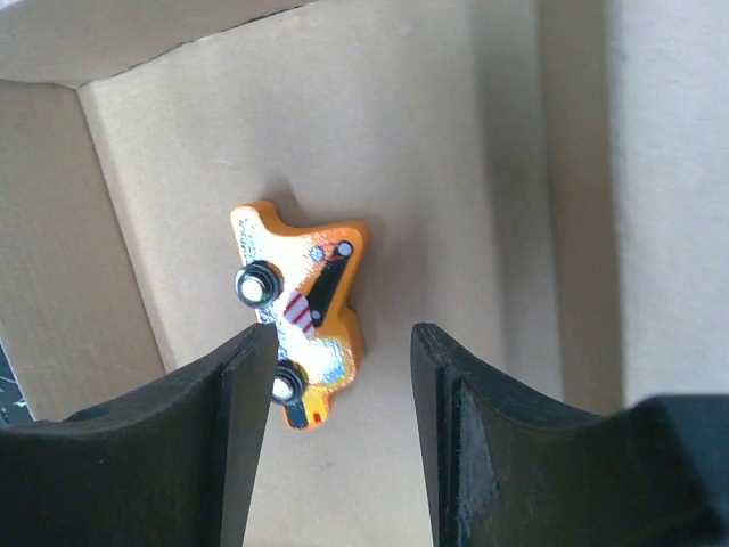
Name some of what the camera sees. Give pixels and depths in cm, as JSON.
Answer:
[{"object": "orange toy vehicle", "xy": [302, 308], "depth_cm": 15.9}]

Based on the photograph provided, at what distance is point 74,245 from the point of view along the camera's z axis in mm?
180

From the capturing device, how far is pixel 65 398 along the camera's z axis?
173 mm

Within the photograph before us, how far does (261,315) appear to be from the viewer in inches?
6.41

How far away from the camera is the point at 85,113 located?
18.6cm

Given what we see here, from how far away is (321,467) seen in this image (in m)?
0.21

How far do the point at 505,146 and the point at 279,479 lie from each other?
0.18 metres

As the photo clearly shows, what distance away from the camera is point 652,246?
0.283 feet

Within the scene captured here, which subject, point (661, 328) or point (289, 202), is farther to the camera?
point (289, 202)

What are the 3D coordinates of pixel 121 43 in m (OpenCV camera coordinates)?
(-0.081, -0.078, 0.148)

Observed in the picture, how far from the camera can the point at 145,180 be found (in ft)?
0.61

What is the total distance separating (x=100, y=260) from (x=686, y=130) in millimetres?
204

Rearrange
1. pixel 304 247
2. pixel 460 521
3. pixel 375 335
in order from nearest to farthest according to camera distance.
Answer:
1. pixel 460 521
2. pixel 304 247
3. pixel 375 335

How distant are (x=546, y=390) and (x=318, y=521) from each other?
0.13 metres

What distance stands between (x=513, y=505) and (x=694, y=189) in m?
0.07

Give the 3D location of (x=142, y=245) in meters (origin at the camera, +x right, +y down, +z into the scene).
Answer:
(-0.099, -0.014, 0.198)

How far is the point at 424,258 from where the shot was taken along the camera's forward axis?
0.527 ft

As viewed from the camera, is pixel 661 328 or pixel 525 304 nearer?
pixel 661 328
